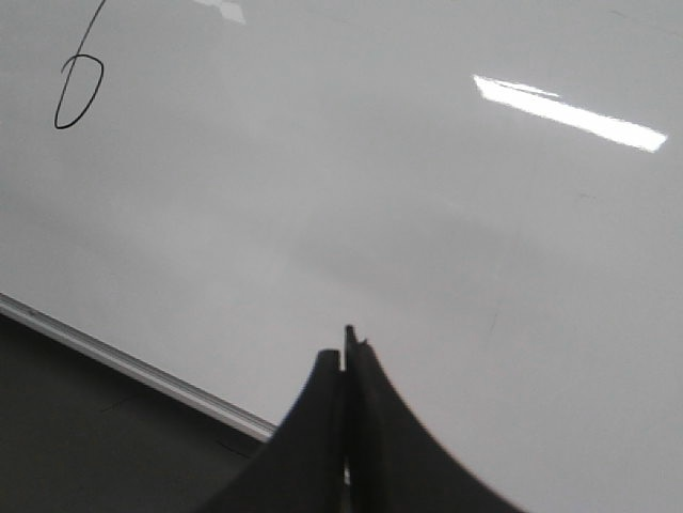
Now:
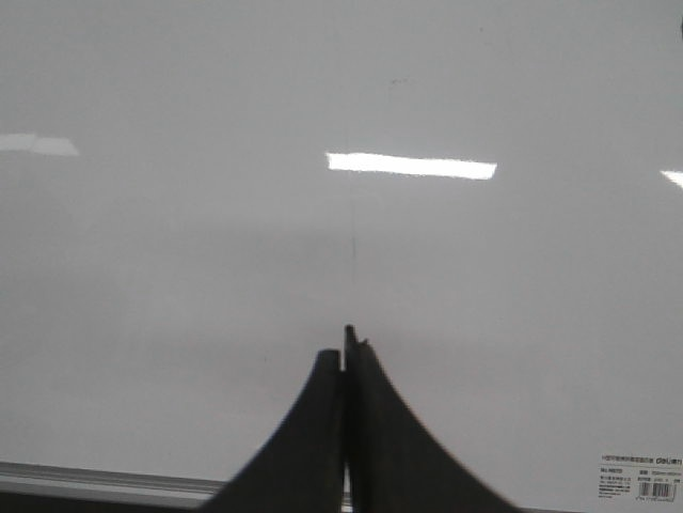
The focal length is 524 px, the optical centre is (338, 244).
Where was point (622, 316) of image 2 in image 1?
out of view
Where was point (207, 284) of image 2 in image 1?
[362, 312]
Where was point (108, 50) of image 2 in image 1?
[336, 99]
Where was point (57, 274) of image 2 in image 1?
[250, 263]
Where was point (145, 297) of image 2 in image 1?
[311, 305]
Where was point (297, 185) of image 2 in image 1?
[462, 260]
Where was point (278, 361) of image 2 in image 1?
[400, 390]
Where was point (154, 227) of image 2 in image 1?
[333, 254]
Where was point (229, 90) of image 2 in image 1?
[429, 162]
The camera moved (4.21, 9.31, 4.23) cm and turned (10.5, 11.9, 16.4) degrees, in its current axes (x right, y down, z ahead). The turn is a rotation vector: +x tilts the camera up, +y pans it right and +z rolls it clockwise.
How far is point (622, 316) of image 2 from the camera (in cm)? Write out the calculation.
In image 1: out of view, so can't triangulate
Depth ≈ 29.5 cm
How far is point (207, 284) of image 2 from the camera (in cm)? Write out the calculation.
In image 1: (362, 312)
Lens distortion: small
Corrected for the turn = (362, 312) rotated by (-10.5, -11.9, -16.4) degrees = (286, 419)
Shift in y = 419 - 284 = 135 px
Pixels from centre = 419 - 244 = 175 px
Depth = (focal length · move down - pixels from centre · move ahead) / shift = (524 · 9.31 - 175 · 4.23) / 135 = (4878.44 - 740.25) / 135 = 4138.19 / 135 = 30.7 cm
